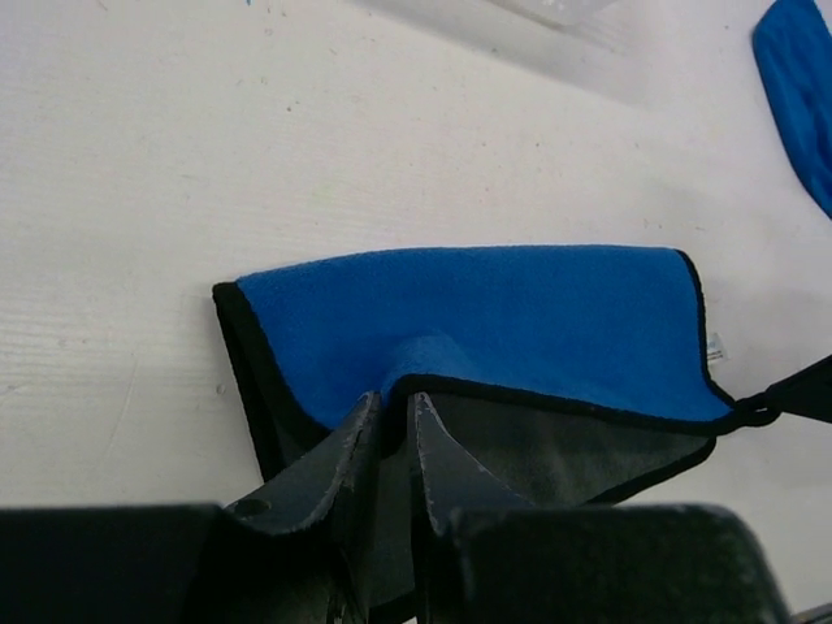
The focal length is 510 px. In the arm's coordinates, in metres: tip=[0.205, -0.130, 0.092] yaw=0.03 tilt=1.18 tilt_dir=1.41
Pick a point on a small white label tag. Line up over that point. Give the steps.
Small white label tag: pixel (718, 354)
Spot straight below the gripper: (319, 422)
Error right in the picture ≈ 0.287 m
Error up in the picture ≈ 0.059 m
Picture right, in the arm's axes = (cos(yaw), sin(yaw)) = (cos(0.03), sin(0.03)) = (1.000, 0.030)
Picture up, in the arm's axes = (-sin(yaw), cos(yaw)) = (-0.030, 1.000)
Move = error right × picture right + error up × picture up = 0.287 × (1.000, 0.030) + 0.059 × (-0.030, 1.000) = (0.285, 0.068) m
New position = tip + move = (0.205, -0.130) + (0.285, 0.068) = (0.490, -0.062) m
Distance to move = √(0.285² + 0.068²) = 0.293 m
Lined up before the move (within 0.02 m)? 0.293 ≥ 0.02, so no
